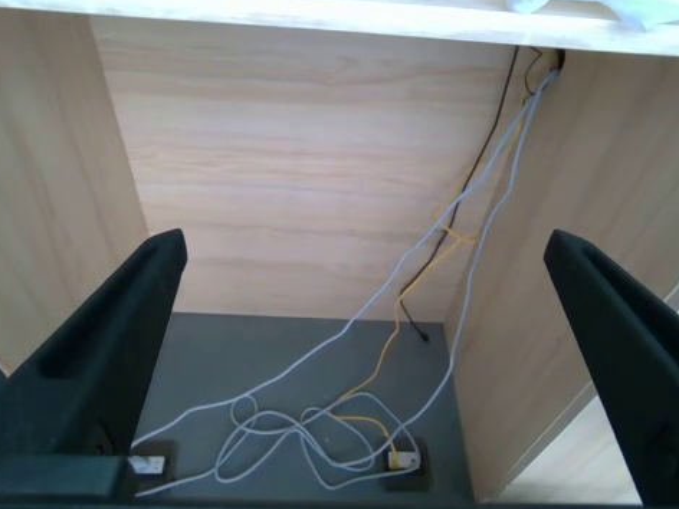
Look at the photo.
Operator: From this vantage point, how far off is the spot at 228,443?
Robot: Around 42 in.
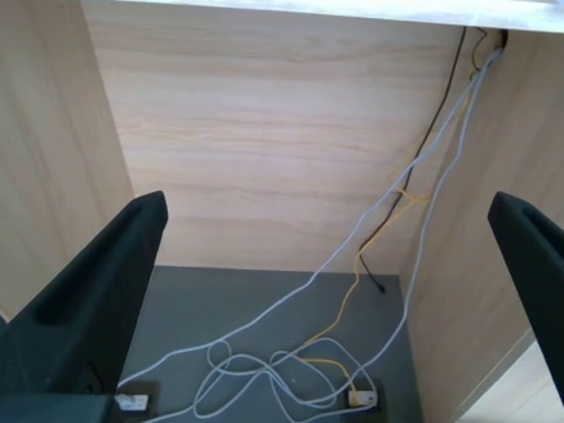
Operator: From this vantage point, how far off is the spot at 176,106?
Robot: Around 37 in.
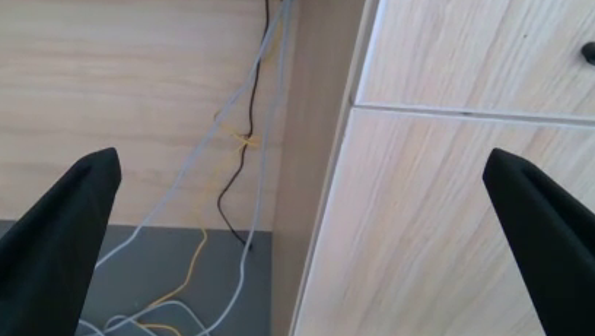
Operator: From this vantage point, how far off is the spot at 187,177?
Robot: Around 46 in.
